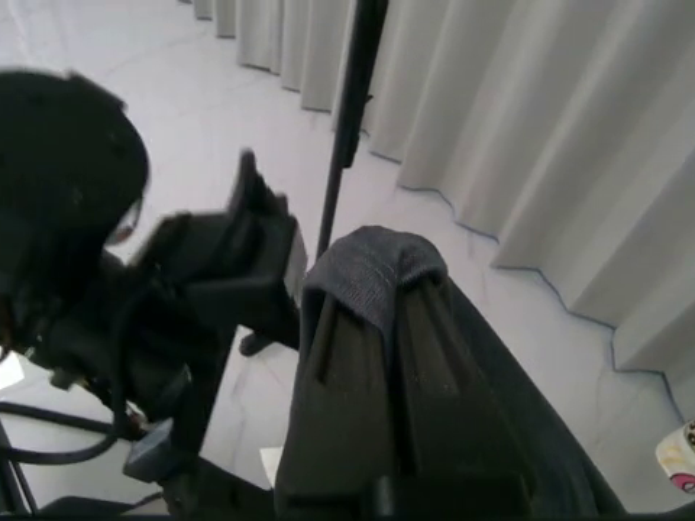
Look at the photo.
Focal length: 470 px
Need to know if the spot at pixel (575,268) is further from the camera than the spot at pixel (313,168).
no
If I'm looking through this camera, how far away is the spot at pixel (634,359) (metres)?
1.16
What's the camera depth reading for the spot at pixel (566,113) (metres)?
1.11
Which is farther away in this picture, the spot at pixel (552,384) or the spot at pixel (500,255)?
spot at pixel (500,255)
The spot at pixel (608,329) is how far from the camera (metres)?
1.28
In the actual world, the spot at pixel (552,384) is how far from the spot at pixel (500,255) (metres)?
0.39
